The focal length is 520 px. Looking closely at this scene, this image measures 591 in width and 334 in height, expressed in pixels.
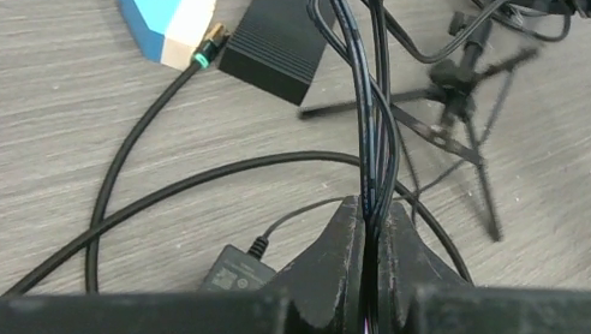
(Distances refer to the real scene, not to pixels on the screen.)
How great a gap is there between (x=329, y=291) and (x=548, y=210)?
1.348ft

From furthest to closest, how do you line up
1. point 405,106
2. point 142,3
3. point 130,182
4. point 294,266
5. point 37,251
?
1. point 405,106
2. point 142,3
3. point 130,182
4. point 37,251
5. point 294,266

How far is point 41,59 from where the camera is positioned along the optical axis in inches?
13.99

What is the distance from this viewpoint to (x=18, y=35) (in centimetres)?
35.8

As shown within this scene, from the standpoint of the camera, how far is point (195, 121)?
1.204 feet

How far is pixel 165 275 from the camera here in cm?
31.5

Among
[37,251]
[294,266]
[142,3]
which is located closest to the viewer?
[294,266]

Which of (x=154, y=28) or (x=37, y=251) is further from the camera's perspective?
(x=154, y=28)

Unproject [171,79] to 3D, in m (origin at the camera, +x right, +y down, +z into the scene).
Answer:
(-0.084, -0.061, 0.377)

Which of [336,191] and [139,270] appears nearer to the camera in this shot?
[139,270]

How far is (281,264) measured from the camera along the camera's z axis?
1.109 feet

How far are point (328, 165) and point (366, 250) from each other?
0.274 m

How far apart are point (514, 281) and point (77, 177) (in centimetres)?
31.3

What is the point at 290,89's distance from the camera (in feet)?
1.274

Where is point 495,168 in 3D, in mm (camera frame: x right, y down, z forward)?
(175, 2, 433)

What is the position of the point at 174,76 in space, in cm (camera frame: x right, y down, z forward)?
(-8.2, -6.4, 37.9)

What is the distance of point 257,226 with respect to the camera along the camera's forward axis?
0.345m

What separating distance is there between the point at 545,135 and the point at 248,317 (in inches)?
19.91

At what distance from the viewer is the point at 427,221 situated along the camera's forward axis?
1.233 feet

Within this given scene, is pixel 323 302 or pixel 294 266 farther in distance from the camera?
pixel 294 266

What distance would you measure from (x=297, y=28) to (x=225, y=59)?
6.2cm

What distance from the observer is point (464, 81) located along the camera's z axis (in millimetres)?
430

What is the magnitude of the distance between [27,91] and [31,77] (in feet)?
0.036
